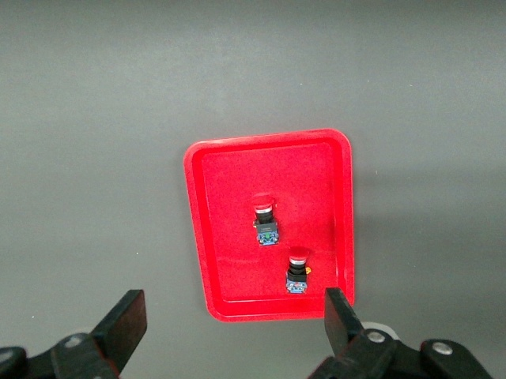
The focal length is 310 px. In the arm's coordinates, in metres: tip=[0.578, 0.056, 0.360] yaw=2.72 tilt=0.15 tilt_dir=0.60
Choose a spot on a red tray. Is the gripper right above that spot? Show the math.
Red tray: at (299, 169)
Going straight down, the gripper lands at: (266, 182)
Offset right in the image ≈ 0.055 m
Offset up in the image ≈ 0.022 m
Image right, in the arm's axes = (cos(yaw), sin(yaw)) = (cos(2.72), sin(2.72)) = (-0.912, 0.409)
Image up, in the arm's axes = (-sin(yaw), cos(yaw)) = (-0.409, -0.912)
Move = offset right × image right + offset up × image up = 0.055 × (-0.912, 0.409) + 0.022 × (-0.409, -0.912) = (-0.059, 0.002) m
New position = tip + move = (0.578, 0.056) + (-0.059, 0.002) = (0.519, 0.058) m
Length of the move = √((-0.059)² + 0.002²) = 0.059 m
Lined up (within 0.02 m)? 0.059 ≥ 0.02, so no
